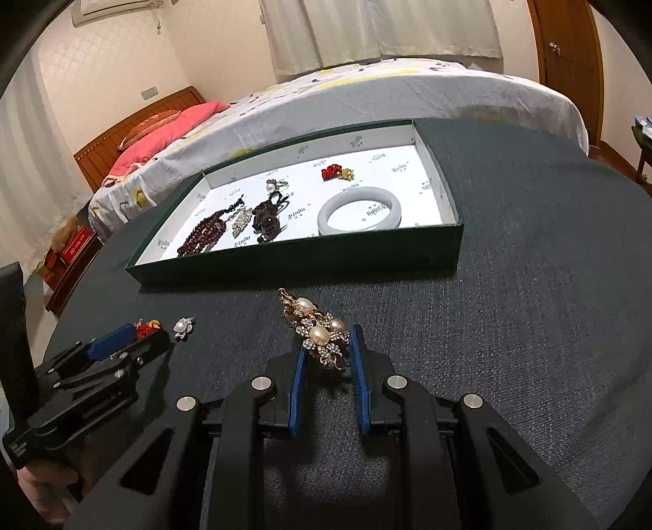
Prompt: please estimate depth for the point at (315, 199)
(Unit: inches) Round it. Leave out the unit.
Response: 9

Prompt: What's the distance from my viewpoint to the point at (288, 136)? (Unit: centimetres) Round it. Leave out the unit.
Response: 50

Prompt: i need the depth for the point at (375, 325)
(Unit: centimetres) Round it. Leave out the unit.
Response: 14

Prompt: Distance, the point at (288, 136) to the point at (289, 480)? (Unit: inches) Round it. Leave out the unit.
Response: 23

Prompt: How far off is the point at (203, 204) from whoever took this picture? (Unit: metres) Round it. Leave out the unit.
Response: 0.33

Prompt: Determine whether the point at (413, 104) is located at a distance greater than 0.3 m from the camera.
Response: Yes.

